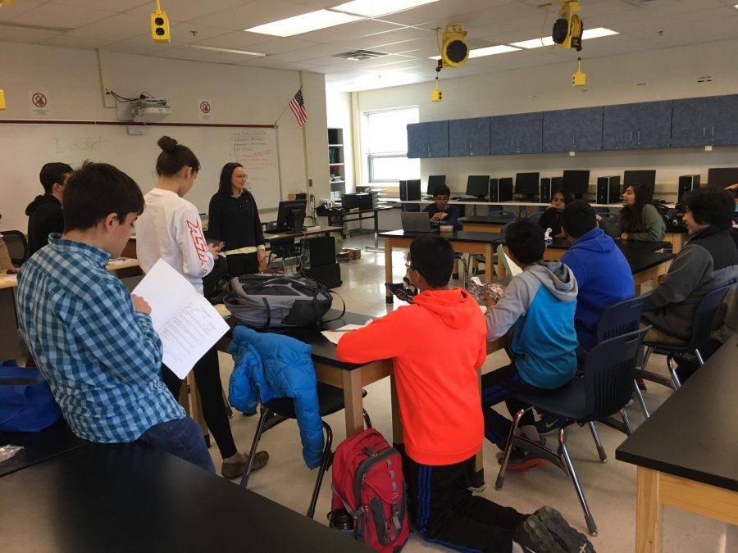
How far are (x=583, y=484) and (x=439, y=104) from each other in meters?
8.63

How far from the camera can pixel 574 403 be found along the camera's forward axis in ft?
7.68

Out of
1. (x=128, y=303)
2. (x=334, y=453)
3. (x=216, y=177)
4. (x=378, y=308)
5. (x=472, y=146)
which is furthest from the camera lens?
(x=472, y=146)

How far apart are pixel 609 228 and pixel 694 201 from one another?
1.85 m

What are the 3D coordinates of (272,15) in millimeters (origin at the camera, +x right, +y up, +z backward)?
(-867, 2346, -5258)

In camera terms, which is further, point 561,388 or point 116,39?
point 116,39

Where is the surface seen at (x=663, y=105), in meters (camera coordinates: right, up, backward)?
(3.89, 2.26, -7.71)

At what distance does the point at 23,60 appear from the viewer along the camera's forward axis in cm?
588

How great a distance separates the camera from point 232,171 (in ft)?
14.4

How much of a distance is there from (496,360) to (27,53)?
548 centimetres

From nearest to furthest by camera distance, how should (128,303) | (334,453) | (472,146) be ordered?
(128,303), (334,453), (472,146)

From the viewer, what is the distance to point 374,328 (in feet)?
6.59

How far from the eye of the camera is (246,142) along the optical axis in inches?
317

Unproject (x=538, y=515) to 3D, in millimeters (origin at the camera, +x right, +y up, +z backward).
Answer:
(519, -734, -1792)

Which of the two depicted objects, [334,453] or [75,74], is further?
[75,74]

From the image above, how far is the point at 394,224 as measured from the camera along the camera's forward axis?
11461 millimetres

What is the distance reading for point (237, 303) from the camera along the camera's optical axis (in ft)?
8.26

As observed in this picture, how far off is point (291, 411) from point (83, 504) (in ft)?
3.88

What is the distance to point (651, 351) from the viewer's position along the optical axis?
3.72 m

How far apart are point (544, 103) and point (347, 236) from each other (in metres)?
4.08

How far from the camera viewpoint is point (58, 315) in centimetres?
130

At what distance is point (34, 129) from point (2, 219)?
98 centimetres
